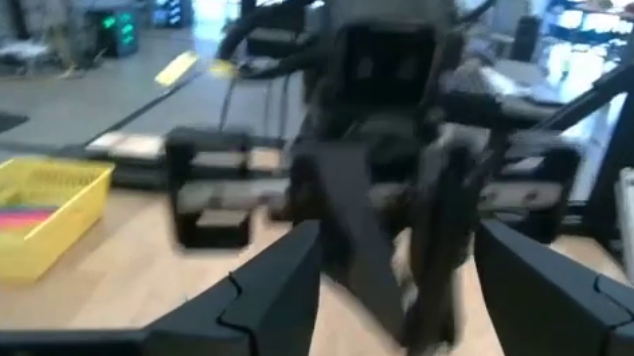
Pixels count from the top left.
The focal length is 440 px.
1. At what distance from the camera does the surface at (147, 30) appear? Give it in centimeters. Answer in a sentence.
The distance between the lens and the surface at (147, 30) is 521.9 cm.
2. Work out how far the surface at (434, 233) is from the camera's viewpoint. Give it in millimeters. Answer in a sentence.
The surface at (434, 233) lies at roughly 113 mm from the camera.
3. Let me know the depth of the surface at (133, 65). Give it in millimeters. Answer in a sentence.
The camera sees the surface at (133, 65) at a depth of 4446 mm.
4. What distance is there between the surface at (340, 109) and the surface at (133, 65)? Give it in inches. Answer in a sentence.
A string stretched from the surface at (340, 109) to the surface at (133, 65) would measure 186.6 in.
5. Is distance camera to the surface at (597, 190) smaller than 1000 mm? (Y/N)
Y
